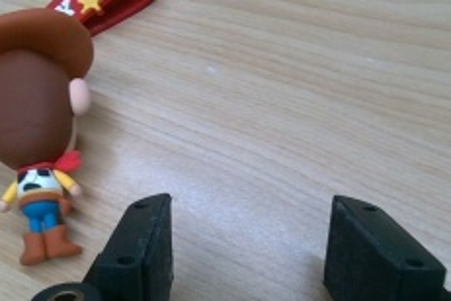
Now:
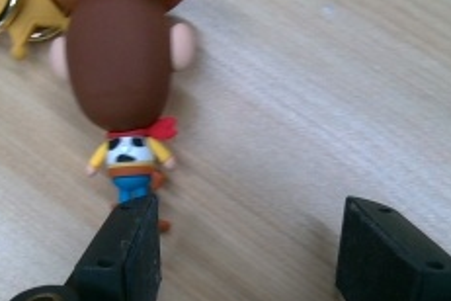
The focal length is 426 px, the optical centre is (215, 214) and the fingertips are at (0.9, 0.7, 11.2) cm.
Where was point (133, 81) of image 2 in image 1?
[34, 117]
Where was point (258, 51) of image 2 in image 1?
[156, 104]
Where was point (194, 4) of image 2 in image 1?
[101, 80]
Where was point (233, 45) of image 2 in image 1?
[134, 103]
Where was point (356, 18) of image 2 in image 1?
[235, 70]
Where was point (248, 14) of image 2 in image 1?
[146, 79]
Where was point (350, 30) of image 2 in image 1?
[231, 79]
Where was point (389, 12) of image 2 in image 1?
[262, 63]
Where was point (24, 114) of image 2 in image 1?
out of view
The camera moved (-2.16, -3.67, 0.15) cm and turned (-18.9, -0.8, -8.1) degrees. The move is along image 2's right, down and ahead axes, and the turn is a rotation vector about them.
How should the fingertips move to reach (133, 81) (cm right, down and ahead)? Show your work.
Same point in image 1: (34, 117)
Lens distortion: small
Corrected for the turn = (34, 117) rotated by (18.9, 0.8, 8.1) degrees = (42, -78)
Disparity in y = -78 - 81 = -159 px
Pixels from centre = -78 - 214 = -292 px
Depth = (focal length * move down - pixels from centre * move ahead) / disparity = (426 * (-3.67) - (-292) * 0.15) / (-159) = (-1563.42 - (-43.8)) / (-159) = -1519.62 / (-159) = 9.6 cm
Right of the camera = (x - centre x) * depth / focal length = (133 - 215) * 9.6 / 426 = -1.8 cm
Down from the camera = (y - centre y) * depth / focal length = (81 - 214) * 9.6 / 426 = -3.0 cm
Offset = (right, down, depth) - fingertips = (-1.8, -3.0, 9.6) - (0.9, 0.7, 11.2) = (-2.7, -3.7, -1.6) cm
Is that point where the fingertips would close? no
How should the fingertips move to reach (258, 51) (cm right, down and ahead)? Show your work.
Same point in image 1: (156, 104)
Lens distortion: small
Corrected for the turn = (156, 104) rotated by (18.9, 0.8, 8.1) degrees = (183, -74)
Disparity in y = -74 - 51 = -125 px
Pixels from centre = -74 - 214 = -288 px
Depth = (focal length * move down - pixels from centre * move ahead) / disparity = (426 * (-3.67) - (-288) * 0.15) / (-125) = (-1563.42 - (-43.2)) / (-125) = -1520.22 / (-125) = 12.2 cm
Right of the camera = (x - centre x) * depth / focal length = (258 - 215) * 12.2 / 426 = 1.2 cm
Down from the camera = (y - centre y) * depth / focal length = (51 - 214) * 12.2 / 426 = -4.7 cm
Offset = (right, down, depth) - fingertips = (1.2, -4.7, 12.2) - (0.9, 0.7, 11.2) = (0.3, -5.4, 1.0) cm
Is that point where the fingertips would close? no
